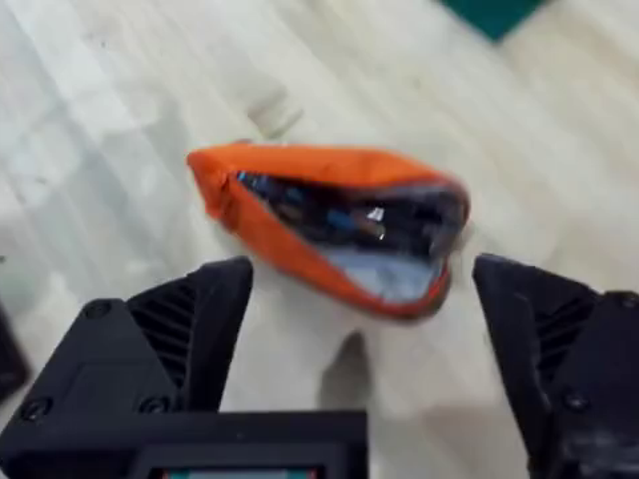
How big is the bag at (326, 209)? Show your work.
Actual size ≈ 22.0 cm
Endpoints: (189, 154), (446, 257)
Size in the image = √((446 − 189)² + (257 − 154)²) = 277 px
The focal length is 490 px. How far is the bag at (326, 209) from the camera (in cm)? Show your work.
Depth = focal length × actual size / size in the image = 490 × 22.0 / 277 = 38.9 cm
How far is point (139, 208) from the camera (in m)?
0.46
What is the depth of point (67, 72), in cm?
51.9
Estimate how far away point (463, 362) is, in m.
0.38
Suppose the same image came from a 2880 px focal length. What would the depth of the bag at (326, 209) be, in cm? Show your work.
Depth = focal length × actual size / size in the image = 2880 × 22.0 / 277 = 228.7 cm
